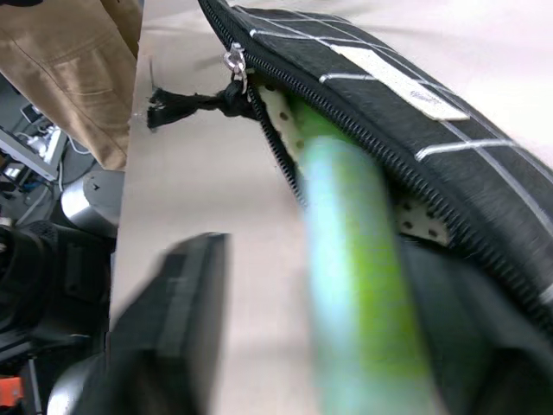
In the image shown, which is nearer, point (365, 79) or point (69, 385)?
point (365, 79)

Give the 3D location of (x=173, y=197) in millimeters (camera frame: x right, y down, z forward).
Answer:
(-65, -5, 220)

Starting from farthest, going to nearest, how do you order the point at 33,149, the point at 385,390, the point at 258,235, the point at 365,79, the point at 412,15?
the point at 33,149 > the point at 412,15 > the point at 258,235 > the point at 365,79 > the point at 385,390

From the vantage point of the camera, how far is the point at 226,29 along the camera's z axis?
130 millimetres

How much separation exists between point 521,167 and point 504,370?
0.059m

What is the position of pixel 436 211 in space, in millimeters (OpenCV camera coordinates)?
(40, 1, 82)

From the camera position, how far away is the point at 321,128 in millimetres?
112

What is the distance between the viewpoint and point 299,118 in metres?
0.122

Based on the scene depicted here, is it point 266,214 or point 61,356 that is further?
point 61,356

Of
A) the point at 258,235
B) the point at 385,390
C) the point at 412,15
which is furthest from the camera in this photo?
the point at 412,15

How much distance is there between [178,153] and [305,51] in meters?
0.142

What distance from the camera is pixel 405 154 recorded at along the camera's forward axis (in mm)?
88

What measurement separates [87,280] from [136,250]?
0.168 meters

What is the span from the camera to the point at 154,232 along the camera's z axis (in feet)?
0.688

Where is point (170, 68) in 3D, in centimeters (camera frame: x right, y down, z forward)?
(-9.0, -12.1, 29.8)

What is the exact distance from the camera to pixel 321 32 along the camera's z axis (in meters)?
0.151

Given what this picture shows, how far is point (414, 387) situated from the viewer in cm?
7.3

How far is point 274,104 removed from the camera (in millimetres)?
124

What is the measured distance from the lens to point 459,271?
0.244ft

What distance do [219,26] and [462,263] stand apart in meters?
0.120

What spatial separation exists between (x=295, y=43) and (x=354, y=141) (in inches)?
2.08

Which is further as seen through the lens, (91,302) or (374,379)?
(91,302)

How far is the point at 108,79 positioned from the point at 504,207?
0.712 m
